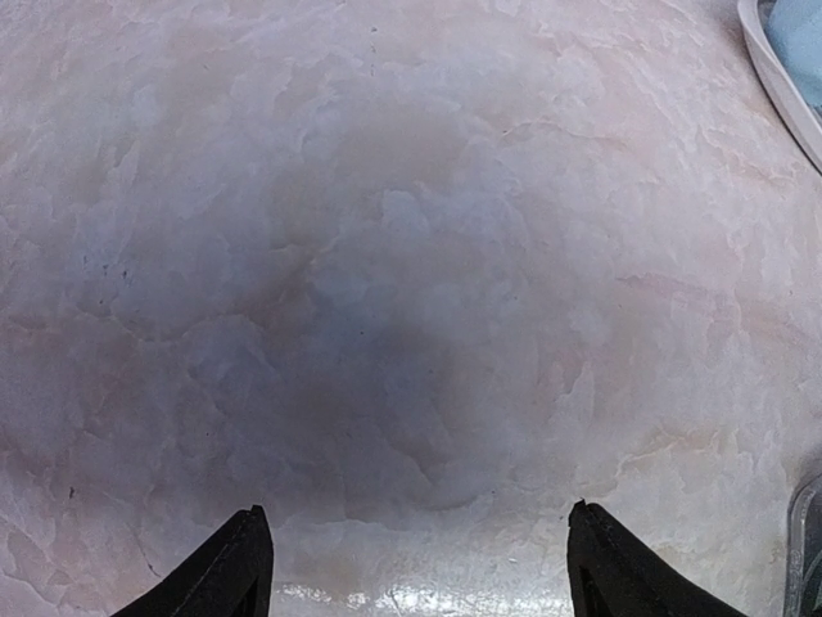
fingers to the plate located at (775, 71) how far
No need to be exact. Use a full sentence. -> The plate located at (775, 71) sits 30cm from the gripper's fingertips.
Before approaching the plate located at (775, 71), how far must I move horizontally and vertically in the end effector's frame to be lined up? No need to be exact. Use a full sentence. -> The sideways and vertical offset from the gripper's axis to the plate located at (775, 71) is 21cm right and 13cm up.
